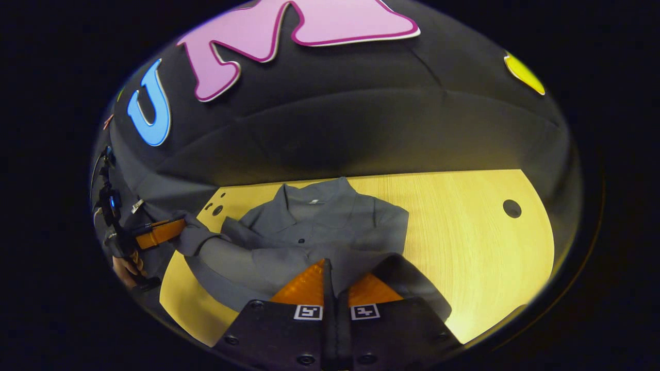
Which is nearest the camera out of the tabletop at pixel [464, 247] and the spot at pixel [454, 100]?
the spot at pixel [454, 100]

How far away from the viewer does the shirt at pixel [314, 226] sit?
13.2 inches

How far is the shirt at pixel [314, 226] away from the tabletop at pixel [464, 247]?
11.5 inches

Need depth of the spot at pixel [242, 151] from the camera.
13.4 inches

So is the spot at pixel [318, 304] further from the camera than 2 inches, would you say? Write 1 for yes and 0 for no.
1

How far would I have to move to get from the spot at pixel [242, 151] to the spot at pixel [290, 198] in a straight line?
7.2 inches

